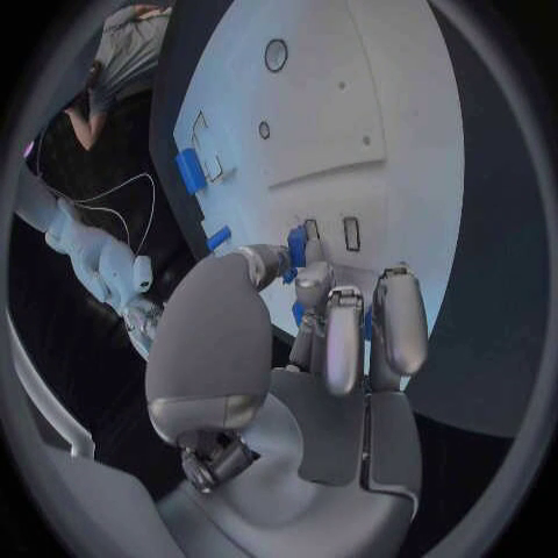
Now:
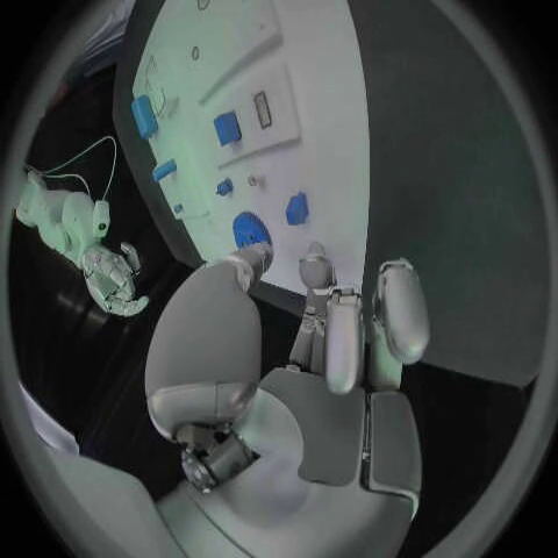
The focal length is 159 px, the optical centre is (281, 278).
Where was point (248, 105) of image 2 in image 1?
[334, 221]
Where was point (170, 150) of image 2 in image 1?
[223, 216]
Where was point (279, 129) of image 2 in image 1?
[367, 258]
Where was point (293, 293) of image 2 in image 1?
hidden
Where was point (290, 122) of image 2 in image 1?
[379, 256]
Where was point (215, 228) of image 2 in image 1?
[268, 294]
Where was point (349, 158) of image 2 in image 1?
[424, 295]
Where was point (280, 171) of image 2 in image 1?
[356, 283]
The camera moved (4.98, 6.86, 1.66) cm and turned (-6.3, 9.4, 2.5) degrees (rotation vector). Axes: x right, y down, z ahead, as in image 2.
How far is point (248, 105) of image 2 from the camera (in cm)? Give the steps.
Match in image 1: (334, 221)
Lens distortion: too large to triangulate
Estimated depth ≈ 10.4 cm
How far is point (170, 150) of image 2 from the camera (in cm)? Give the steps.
Match in image 1: (223, 216)
Lens distortion: too large to triangulate
Estimated depth ≈ 19.1 cm
